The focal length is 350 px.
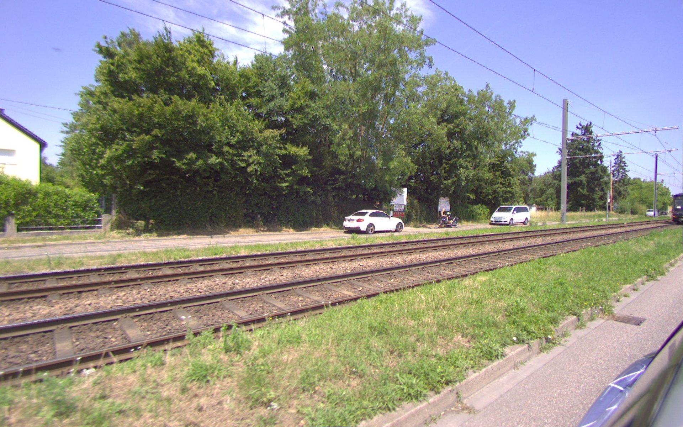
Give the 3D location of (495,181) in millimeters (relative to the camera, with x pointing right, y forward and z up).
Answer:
(16969, 37751, 2898)

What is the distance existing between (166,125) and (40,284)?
9.69 m

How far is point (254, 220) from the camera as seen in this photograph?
21097 millimetres

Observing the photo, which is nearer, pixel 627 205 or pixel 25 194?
pixel 25 194

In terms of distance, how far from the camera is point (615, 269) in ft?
24.2

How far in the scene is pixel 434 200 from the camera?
1239 inches

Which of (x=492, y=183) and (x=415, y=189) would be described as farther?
(x=492, y=183)

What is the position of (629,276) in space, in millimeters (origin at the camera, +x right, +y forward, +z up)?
(5746, 6944, -1273)

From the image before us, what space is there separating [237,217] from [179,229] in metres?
3.25

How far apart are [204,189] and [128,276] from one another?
1131 centimetres

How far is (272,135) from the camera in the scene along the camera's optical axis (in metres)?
17.7

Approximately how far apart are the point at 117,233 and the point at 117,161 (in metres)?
3.20

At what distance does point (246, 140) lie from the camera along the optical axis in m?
18.9

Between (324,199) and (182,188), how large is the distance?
9.15 metres

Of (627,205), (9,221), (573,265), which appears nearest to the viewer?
(573,265)

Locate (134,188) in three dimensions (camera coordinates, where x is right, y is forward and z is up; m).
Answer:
(-9.23, 16.13, 0.91)

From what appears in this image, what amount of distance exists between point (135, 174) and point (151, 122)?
7.89 feet

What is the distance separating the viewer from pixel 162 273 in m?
7.93

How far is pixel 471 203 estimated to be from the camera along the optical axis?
35572 millimetres

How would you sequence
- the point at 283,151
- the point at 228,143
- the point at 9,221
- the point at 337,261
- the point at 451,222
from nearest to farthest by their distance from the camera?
the point at 337,261 < the point at 9,221 < the point at 228,143 < the point at 283,151 < the point at 451,222

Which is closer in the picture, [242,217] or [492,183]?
[242,217]

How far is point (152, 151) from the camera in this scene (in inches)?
594

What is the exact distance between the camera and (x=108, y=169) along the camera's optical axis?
1567cm
